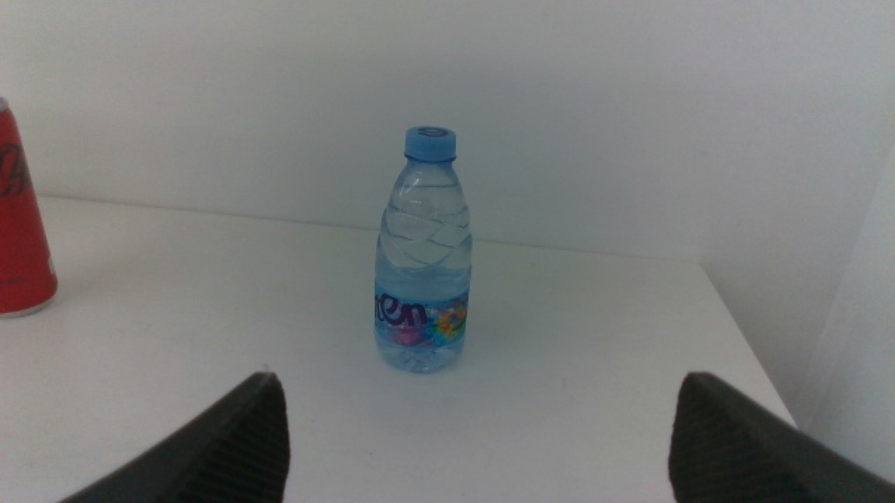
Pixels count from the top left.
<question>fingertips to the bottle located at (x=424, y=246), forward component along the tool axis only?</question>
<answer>27.5 cm</answer>
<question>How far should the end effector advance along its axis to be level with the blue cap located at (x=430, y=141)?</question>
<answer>27.9 cm</answer>
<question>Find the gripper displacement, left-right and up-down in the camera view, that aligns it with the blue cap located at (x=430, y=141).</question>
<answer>1.8 cm left, 0.1 cm up</answer>
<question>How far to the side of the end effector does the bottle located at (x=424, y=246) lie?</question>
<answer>2.2 cm left</answer>
